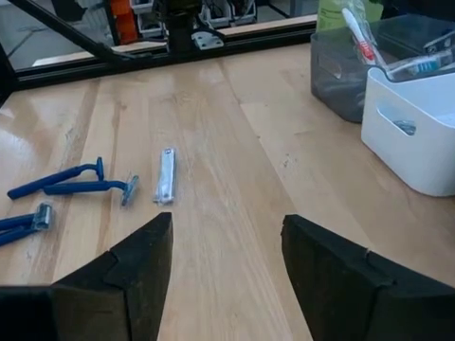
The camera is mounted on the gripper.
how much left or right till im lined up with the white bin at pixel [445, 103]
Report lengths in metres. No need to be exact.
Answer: right: 0.29
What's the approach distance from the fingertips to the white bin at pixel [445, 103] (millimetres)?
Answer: 284
